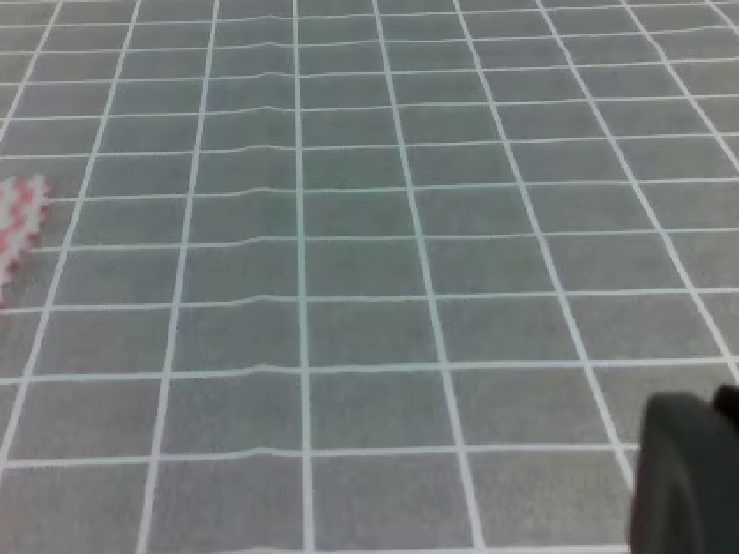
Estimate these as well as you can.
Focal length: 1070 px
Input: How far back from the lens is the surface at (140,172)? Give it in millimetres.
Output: 481 millimetres.
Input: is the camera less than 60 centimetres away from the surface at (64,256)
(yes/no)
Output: Yes.
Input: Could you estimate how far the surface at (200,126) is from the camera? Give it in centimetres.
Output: 52.0 centimetres.
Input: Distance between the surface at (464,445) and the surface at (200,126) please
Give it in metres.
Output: 0.246 metres.
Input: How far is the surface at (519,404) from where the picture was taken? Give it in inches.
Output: 14.1 inches.
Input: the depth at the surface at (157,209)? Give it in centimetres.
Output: 45.5 centimetres.
